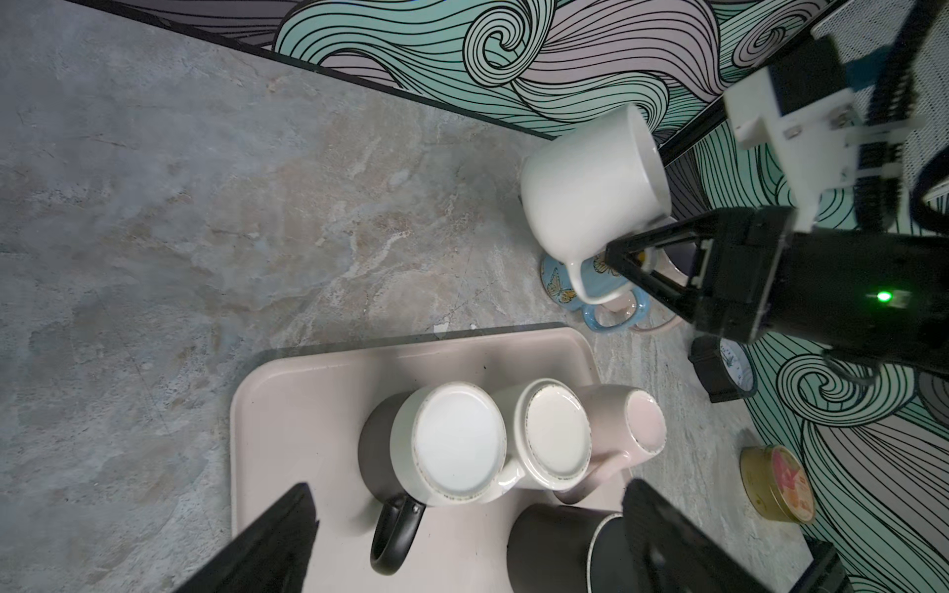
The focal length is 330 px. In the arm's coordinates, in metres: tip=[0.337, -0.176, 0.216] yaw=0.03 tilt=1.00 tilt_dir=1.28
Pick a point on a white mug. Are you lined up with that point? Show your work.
White mug: at (591, 177)
Going straight down, the gripper lands at: (346, 490)
Offset right in the image: about 0.103 m
Offset up in the image: about 0.177 m
Image right, in the arm's axes = (cos(yaw), sin(yaw)) = (cos(0.03), sin(0.03)) = (1.000, 0.030)
Image up, in the arm's axes = (-sin(yaw), cos(yaw)) = (-0.030, 1.000)
Move = offset right * image right + offset up * image up = 0.103 * (1.000, 0.030) + 0.177 * (-0.030, 1.000) = (0.098, 0.180) m
Goal = tip + move = (0.337, -0.176) + (0.098, 0.180) = (0.435, 0.004) m
Distance to move = sqrt(0.098^2 + 0.180^2) = 0.205 m
Lined up (within 0.02 m)? 0.205 >= 0.02, so no
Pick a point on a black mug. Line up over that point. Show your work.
Black mug: at (555, 544)
Going straight down, the gripper lands at: (346, 490)
Offset right in the image: about 0.153 m
Offset up in the image: about -0.037 m
Image right, in the arm's axes = (cos(yaw), sin(yaw)) = (cos(0.03), sin(0.03)) = (1.000, 0.030)
Image up, in the arm's axes = (-sin(yaw), cos(yaw)) = (-0.030, 1.000)
Move = offset right * image right + offset up * image up = 0.153 * (1.000, 0.030) + (-0.037) * (-0.030, 1.000) = (0.154, -0.032) m
Goal = tip + move = (0.337, -0.176) + (0.154, -0.032) = (0.491, -0.208) m
Distance to move = sqrt(0.154^2 + (-0.032)^2) = 0.157 m
Lined up already (within 0.02 m)? 0.157 >= 0.02, so no
